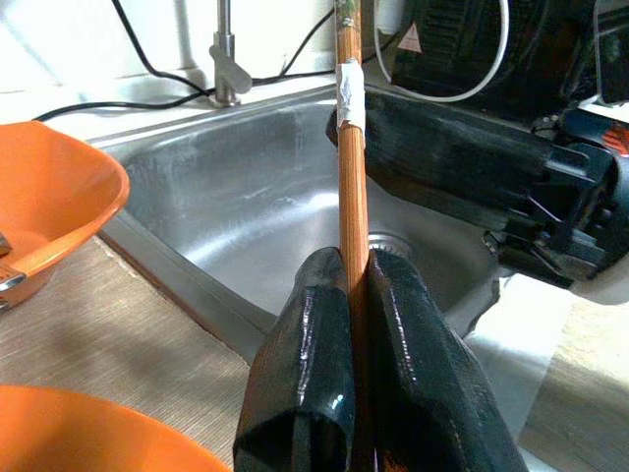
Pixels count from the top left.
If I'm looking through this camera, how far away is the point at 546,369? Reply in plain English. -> The depth is 214 mm.
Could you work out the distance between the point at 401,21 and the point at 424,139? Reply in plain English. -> It's about 612 mm.
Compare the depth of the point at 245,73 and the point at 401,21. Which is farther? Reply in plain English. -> The point at 401,21, I'd say.
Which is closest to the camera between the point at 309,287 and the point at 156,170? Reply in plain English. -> It's the point at 309,287.
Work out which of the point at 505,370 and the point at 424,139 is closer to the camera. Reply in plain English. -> It looks like the point at 424,139 is nearer.
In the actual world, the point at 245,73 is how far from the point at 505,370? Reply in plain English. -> They're about 429 mm apart.
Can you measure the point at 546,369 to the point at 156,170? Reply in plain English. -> 395 mm or so.
